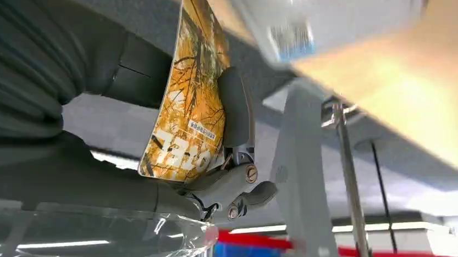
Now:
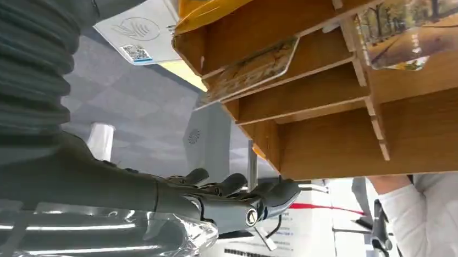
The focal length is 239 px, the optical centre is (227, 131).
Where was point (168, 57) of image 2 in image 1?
[347, 38]
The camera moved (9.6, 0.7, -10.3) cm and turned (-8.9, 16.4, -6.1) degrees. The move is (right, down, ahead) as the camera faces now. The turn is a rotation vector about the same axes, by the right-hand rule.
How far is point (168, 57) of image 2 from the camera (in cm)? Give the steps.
Same point in image 1: (347, 38)
Lens distortion: small
Corrected for the turn = (347, 38) rotated by (8.9, -16.4, 6.1) degrees = (286, 14)
Parallax in x = 286 - 168 = 118 px
Pixels from centre = 286 - 227 = 59 px
Depth = (focal length * move right - pixels from centre * move ahead) / parallax = (239 * 9.6 - 59 * (-10.3)) / 118 = (2294.4 - (-607.7)) / 118 = 2902.1 / 118 = 24.6 cm
